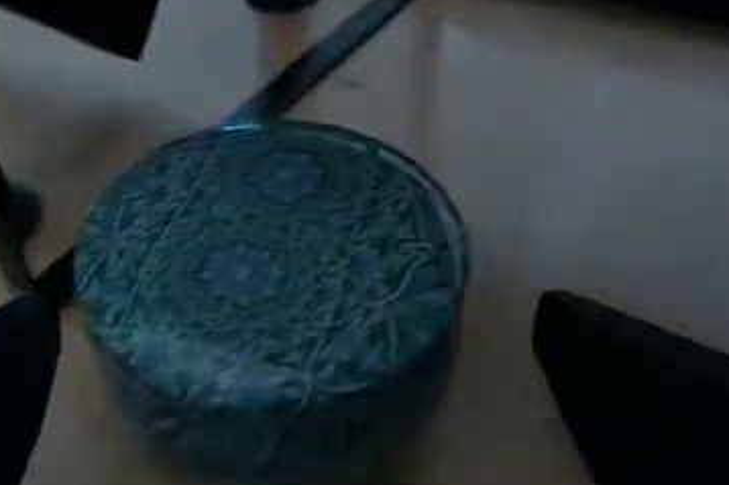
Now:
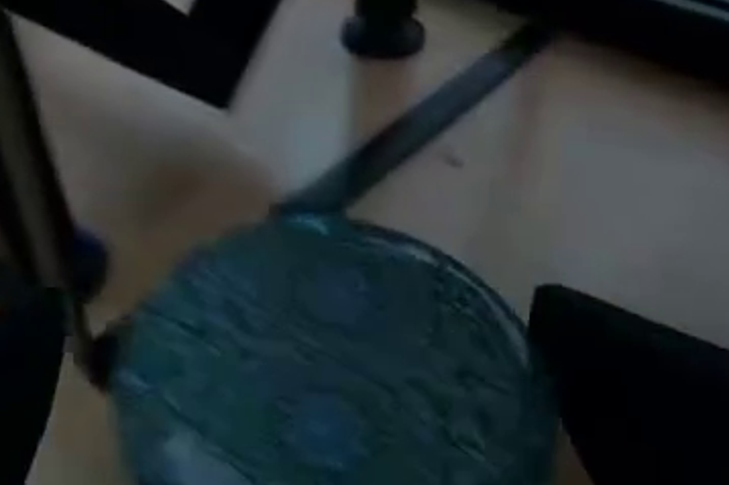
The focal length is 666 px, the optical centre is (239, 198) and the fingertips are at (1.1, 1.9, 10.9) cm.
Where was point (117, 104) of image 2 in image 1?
[42, 81]
